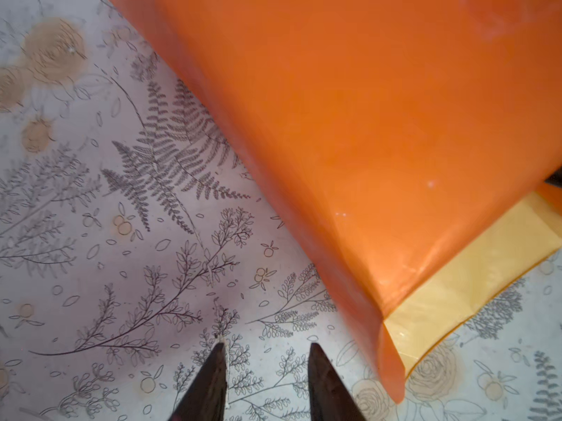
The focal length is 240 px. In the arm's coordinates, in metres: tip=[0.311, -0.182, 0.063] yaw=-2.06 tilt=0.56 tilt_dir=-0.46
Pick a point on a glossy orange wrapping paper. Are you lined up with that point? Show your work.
Glossy orange wrapping paper: pixel (396, 114)
Spot straight below the gripper: (268, 315)
Error right in the image ~ 0.042 m
Error up in the image ~ 0.080 m
Image right, in the arm's axes = (cos(yaw), sin(yaw)) = (cos(-2.06), sin(-2.06)) = (-0.470, -0.883)
Image up, in the arm's axes = (-sin(yaw), cos(yaw)) = (0.883, -0.470)
Move = error right * image right + error up * image up = 0.042 * (-0.470, -0.883) + 0.080 * (0.883, -0.470) = (0.051, -0.075) m
New position = tip + move = (0.311, -0.182) + (0.051, -0.075) = (0.362, -0.257) m
Distance to move = sqrt(0.051**2 + (-0.075)**2) = 0.091 m
Lined up (within 0.02 m)? 0.091 >= 0.02, so no
